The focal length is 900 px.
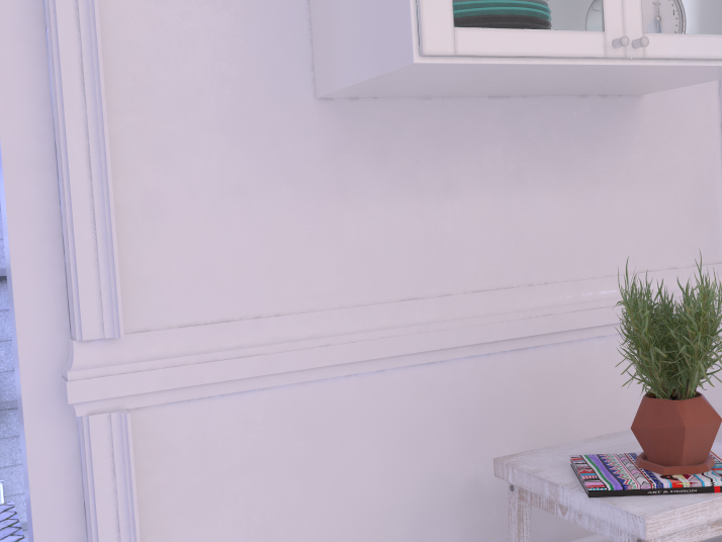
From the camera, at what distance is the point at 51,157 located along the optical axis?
5.09ft

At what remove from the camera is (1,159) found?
152 centimetres

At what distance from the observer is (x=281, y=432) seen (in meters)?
1.71

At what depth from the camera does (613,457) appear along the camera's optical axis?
1589mm

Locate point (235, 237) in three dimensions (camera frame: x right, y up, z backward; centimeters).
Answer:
(-23, 6, -165)

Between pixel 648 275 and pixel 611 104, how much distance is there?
40 cm

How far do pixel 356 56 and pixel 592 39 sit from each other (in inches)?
15.7

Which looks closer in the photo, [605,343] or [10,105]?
[10,105]

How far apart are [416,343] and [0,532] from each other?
1982 mm

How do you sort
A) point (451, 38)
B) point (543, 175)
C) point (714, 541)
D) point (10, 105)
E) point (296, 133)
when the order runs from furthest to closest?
point (714, 541) > point (543, 175) > point (296, 133) > point (10, 105) > point (451, 38)

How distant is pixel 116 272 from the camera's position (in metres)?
1.51

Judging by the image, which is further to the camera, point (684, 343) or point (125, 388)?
point (125, 388)

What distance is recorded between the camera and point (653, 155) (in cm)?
209

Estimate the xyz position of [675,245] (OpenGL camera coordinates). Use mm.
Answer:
(745, 61, -2131)

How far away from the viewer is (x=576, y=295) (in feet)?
6.55

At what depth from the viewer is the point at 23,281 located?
1541 millimetres

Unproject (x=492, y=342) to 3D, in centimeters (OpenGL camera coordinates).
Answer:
(28, -15, -189)

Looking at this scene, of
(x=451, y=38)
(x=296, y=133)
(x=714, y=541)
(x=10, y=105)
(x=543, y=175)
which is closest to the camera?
(x=451, y=38)

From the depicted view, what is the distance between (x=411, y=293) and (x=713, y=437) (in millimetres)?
625

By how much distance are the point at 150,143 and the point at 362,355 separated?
0.57m

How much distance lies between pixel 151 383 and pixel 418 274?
1.90ft

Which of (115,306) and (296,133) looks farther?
(296,133)

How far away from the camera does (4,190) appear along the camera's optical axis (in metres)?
1.52
